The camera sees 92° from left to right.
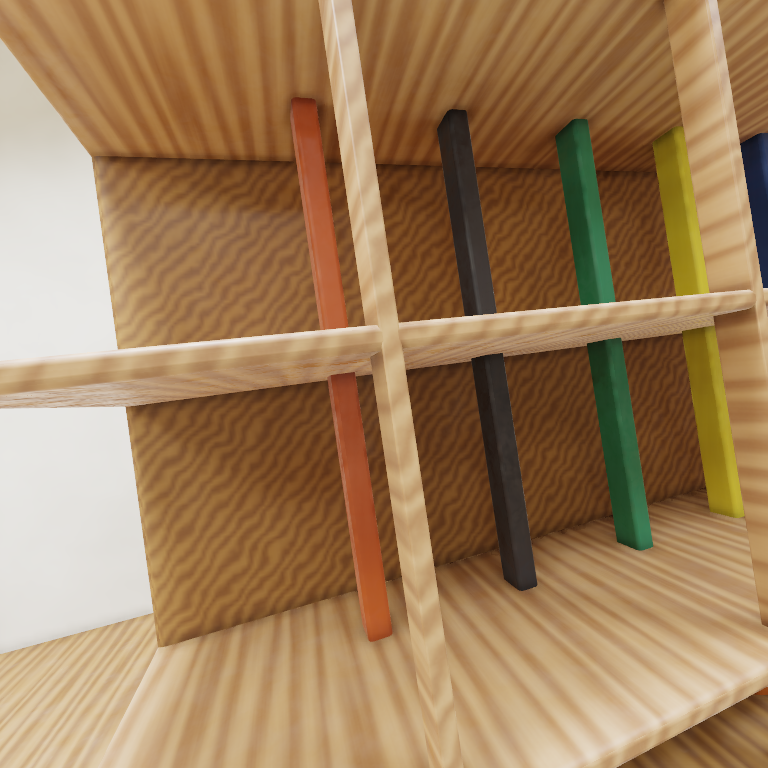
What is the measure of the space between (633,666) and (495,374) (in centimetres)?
53.5

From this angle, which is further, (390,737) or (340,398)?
(340,398)

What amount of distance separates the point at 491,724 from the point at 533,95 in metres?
1.16

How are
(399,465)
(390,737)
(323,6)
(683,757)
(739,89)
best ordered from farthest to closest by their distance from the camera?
(739,89), (683,757), (390,737), (323,6), (399,465)

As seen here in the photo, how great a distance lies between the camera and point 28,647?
1278 mm

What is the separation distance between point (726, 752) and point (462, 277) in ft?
3.28

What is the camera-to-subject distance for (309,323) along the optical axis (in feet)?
2.98

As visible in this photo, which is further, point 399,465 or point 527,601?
point 527,601

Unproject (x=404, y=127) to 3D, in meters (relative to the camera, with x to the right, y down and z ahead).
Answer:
(0.047, -0.593, 0.855)

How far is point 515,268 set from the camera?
1076mm

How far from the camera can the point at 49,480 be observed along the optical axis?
52.17 inches

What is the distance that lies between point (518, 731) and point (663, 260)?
1373 mm

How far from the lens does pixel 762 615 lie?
2.008 feet

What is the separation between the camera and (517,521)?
808mm

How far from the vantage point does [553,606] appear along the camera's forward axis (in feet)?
2.42

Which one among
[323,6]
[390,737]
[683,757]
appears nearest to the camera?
[323,6]

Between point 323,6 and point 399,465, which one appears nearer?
point 399,465

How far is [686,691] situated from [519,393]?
0.68m

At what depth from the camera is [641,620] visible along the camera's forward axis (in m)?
0.66

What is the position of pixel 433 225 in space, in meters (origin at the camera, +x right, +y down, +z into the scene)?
(0.136, -0.434, 1.012)

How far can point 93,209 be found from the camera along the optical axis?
55.36 inches

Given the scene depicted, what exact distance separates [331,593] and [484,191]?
3.769 feet

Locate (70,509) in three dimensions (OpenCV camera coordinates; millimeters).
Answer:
(-1135, 454, 1337)
